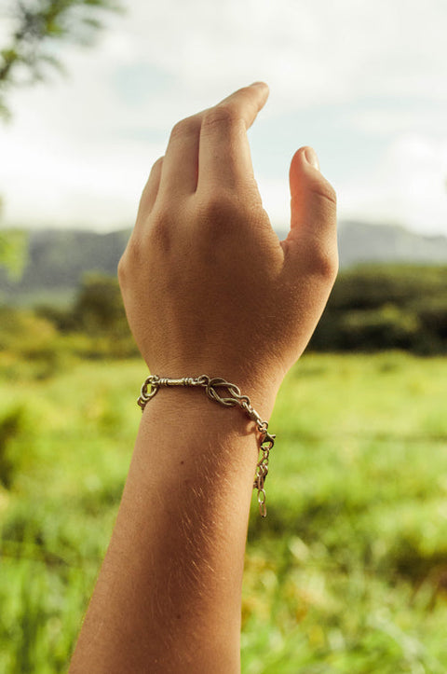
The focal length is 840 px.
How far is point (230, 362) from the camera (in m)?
0.368
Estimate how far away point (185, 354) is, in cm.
37.4
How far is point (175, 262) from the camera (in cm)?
38.3
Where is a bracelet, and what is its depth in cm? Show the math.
Pixel: (228, 403)
Endpoints: (150, 375), (267, 457)
Size in pixels = √((267 − 150)² + (457 − 375)²) = 143 px
True size ≈ 6.2 cm
Depth = focal length × true size ÷ size in pixels = 840 × 6.2 ÷ 143 = 36.4 cm
